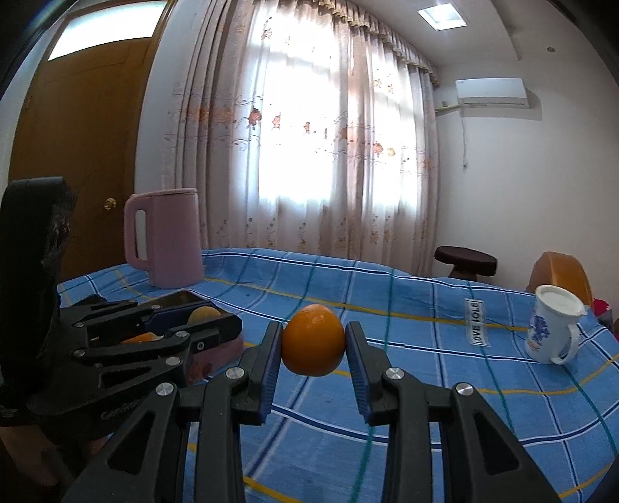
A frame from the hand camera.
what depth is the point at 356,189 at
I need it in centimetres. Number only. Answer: 152.4
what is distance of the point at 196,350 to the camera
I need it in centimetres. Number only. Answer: 11.7
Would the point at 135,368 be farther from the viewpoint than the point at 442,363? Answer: no
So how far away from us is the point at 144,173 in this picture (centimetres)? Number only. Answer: 84.6
